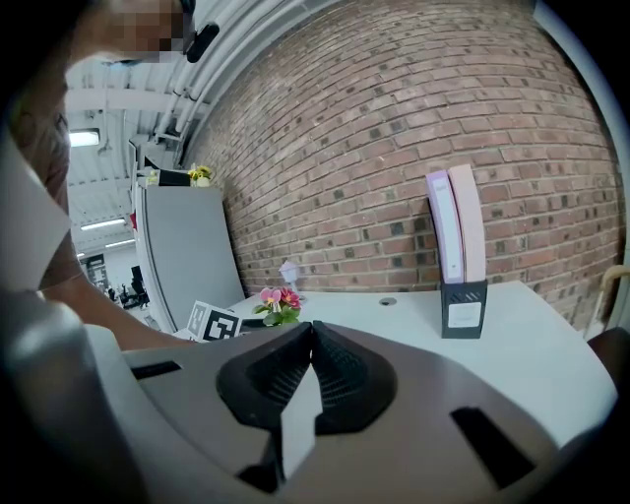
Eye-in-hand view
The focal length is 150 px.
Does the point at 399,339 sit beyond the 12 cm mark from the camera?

yes

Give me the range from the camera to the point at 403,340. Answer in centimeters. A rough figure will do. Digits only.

28

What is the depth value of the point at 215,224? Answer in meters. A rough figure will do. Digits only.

0.88

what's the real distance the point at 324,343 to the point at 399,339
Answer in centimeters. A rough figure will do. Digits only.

31

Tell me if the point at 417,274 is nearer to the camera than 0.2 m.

no

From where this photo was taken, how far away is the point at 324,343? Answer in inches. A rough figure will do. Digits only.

3

